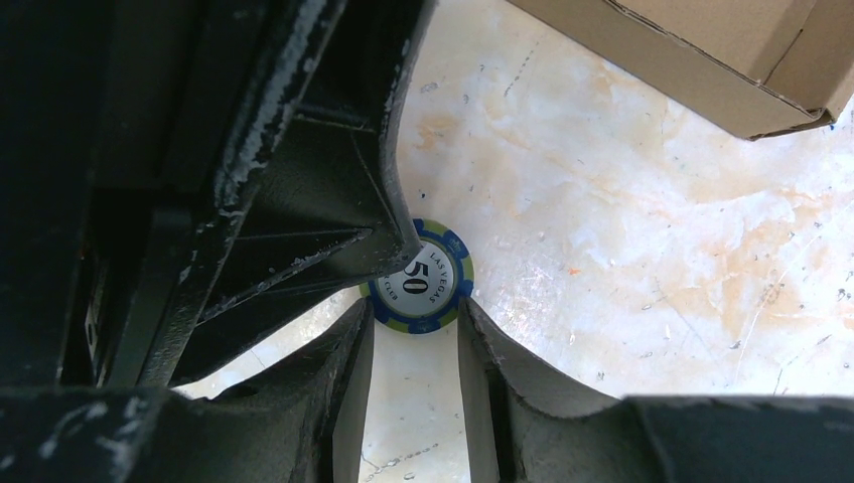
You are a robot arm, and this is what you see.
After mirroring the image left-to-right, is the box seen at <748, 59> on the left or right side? left
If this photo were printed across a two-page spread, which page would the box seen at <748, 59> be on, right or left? right
